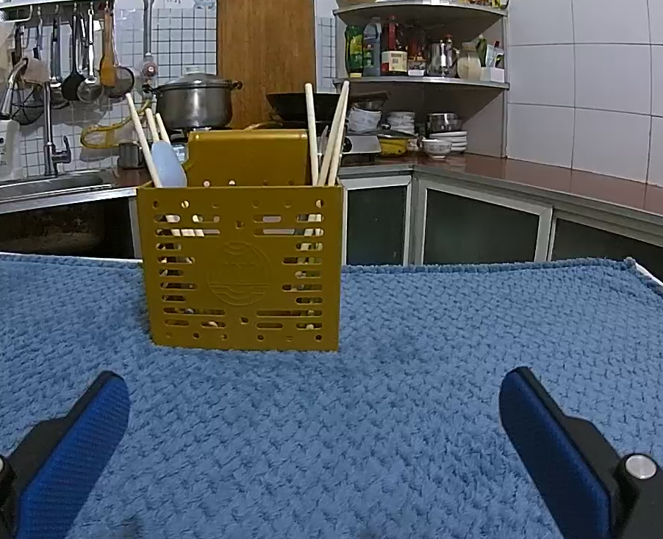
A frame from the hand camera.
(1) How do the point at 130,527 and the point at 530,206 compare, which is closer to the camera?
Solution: The point at 130,527.
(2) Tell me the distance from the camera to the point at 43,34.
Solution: About 1.167 m.
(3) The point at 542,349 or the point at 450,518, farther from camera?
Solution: The point at 542,349.
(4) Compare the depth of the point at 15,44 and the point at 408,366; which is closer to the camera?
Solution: The point at 408,366.
